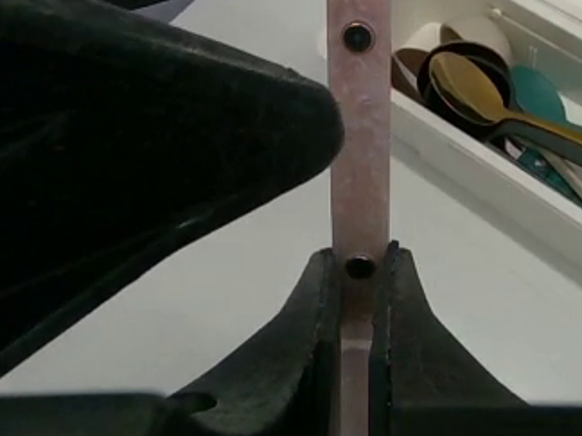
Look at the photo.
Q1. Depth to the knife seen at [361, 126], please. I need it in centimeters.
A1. Maybe 13.1 centimeters.

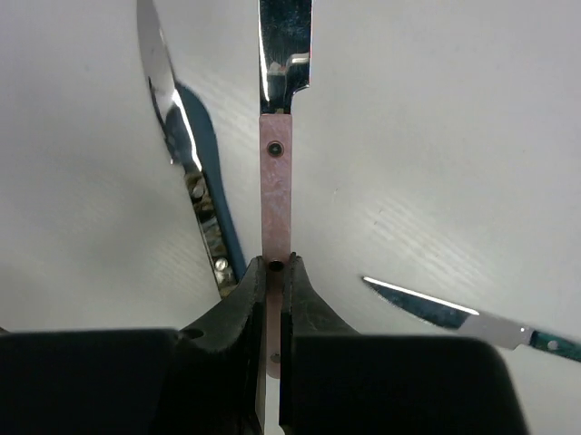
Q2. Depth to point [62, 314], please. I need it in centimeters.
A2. Maybe 22.1 centimeters.

